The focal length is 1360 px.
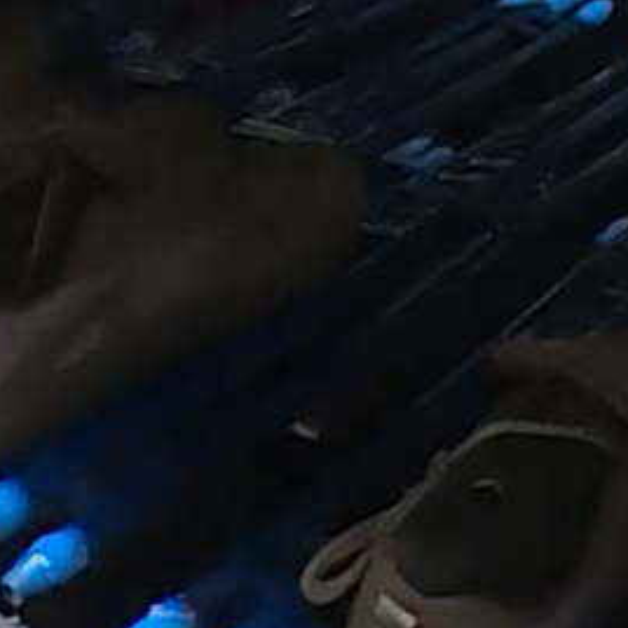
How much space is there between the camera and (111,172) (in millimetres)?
738

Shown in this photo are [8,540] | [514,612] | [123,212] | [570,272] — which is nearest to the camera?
[514,612]

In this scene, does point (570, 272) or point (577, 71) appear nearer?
point (570, 272)

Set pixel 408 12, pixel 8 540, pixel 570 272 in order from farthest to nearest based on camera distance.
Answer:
pixel 408 12
pixel 570 272
pixel 8 540

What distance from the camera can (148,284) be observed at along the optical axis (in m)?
0.680

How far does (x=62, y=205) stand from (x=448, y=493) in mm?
330

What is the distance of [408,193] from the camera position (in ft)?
2.752

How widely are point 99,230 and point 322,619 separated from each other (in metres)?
0.261

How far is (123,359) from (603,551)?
10.78 inches

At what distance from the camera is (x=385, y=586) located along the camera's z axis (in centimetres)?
47.8

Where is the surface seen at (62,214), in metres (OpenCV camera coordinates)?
(-0.134, -0.054, 0.741)

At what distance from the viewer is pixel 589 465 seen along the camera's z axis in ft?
1.617

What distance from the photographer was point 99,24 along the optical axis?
3.677 feet

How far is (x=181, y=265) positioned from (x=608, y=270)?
0.835 ft

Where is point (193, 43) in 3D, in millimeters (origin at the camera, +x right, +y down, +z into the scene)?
(-97, -217, 1095)

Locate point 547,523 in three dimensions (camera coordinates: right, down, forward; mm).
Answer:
(82, 74, 479)

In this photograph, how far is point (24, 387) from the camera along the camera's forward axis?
0.661 metres

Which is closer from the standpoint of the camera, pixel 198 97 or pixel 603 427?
pixel 603 427

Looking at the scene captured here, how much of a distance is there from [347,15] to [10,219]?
0.404 meters

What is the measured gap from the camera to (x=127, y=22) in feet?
3.675

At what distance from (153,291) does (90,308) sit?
0.031 metres

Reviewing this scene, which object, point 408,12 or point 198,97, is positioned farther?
point 408,12

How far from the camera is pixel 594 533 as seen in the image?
0.481 meters
